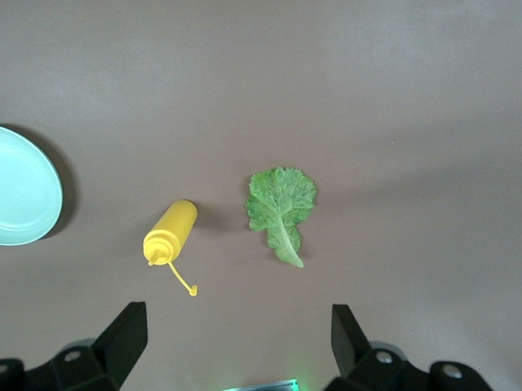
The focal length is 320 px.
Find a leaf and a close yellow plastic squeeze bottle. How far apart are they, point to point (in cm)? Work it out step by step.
Leaf: pixel (280, 203), depth ≈ 51.3 cm
Close yellow plastic squeeze bottle: pixel (165, 239), depth ≈ 38.2 cm
Difference across the image ≈ 15.1 cm
Depth difference = 51.3 − 38.2 = 13.1 cm
Distance = √(difference across the image² + depth difference²) = √(15.1² + 13.1²) = 20.0 cm
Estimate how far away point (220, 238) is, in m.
0.551
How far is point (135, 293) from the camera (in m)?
0.581
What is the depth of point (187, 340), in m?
0.616
